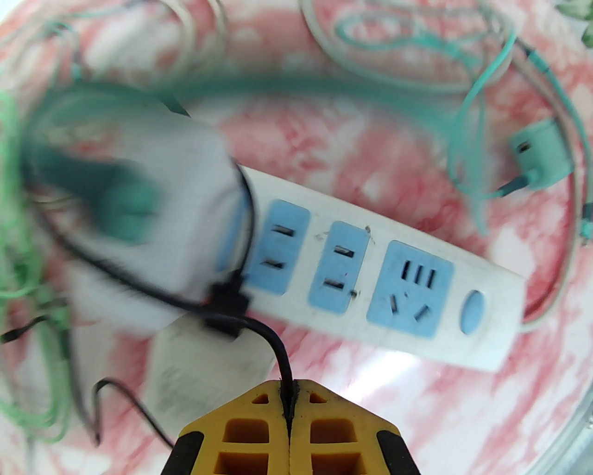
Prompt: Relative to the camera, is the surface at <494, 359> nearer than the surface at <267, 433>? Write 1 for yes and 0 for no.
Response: 0

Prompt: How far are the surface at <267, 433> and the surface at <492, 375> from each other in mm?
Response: 156 mm

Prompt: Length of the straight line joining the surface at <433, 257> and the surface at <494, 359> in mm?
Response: 65 mm

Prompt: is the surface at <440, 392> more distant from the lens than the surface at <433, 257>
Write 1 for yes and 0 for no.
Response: 1

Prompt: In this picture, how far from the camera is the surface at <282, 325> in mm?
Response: 142 mm

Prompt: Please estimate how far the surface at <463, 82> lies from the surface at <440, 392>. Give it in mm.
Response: 191 mm

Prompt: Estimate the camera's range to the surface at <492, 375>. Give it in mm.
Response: 146 mm

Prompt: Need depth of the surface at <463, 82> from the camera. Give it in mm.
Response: 160 mm

